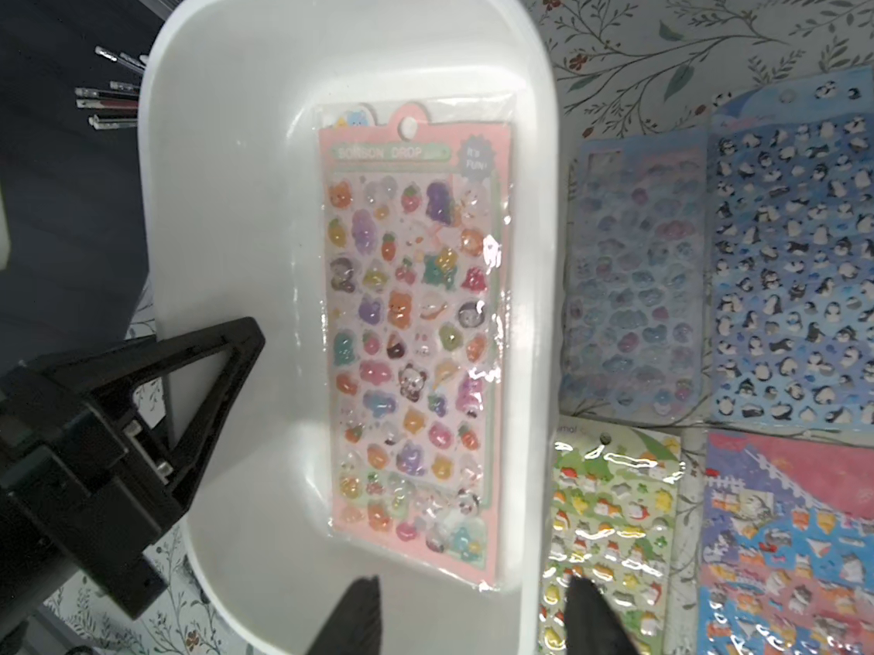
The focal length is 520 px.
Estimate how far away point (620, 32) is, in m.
0.44
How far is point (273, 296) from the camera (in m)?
0.25
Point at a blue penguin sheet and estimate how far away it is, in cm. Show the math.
Pixel: (803, 293)
Opposite edges: (778, 83), (808, 426)
Size in pixels = √((808 - 778)² + (426 - 83)²) = 344 px
True size ≈ 21.7 cm
Depth = focal length · true size / size in pixels = 520 · 21.7 / 344 = 32.8 cm
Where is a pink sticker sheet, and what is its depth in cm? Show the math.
Pixel: (416, 193)
Opposite edges: (403, 554), (416, 104)
Size in pixels = √((416 - 403)² + (554 - 104)²) = 450 px
True size ≈ 19.6 cm
Depth = focal length · true size / size in pixels = 520 · 19.6 / 450 = 22.6 cm
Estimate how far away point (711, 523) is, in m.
0.31
